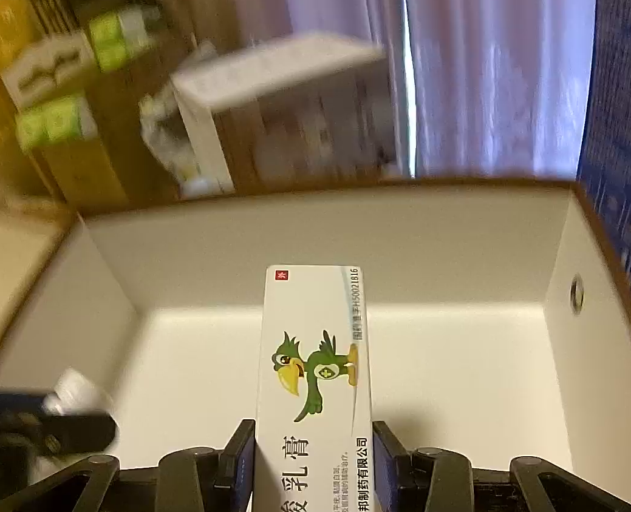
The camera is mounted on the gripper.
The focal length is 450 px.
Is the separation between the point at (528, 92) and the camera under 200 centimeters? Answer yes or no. yes
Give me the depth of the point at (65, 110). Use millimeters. 907 millimeters
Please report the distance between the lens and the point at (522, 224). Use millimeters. 267 millimeters
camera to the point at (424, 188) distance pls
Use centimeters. 26.4 centimeters
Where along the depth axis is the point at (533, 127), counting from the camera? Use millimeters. 1195 millimeters
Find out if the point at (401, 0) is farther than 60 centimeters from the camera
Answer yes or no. yes
